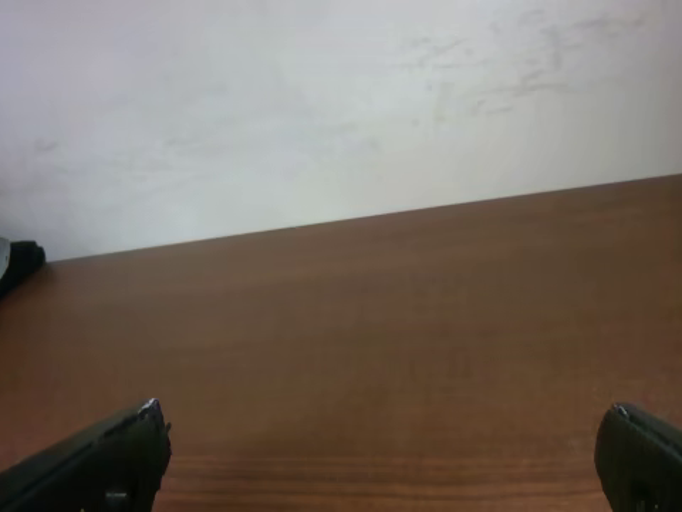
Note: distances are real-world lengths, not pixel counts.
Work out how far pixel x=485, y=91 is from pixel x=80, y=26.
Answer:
around 0.500 m
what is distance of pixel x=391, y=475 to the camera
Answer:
around 0.282 m
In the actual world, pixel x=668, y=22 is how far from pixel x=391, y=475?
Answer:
around 0.537 m
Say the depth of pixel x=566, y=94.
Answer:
around 0.519 m
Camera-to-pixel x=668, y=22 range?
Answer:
around 0.463 m
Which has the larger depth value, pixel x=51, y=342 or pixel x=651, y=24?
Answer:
pixel x=51, y=342
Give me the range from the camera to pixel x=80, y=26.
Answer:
around 0.590 m
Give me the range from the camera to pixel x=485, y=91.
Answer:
around 0.536 m
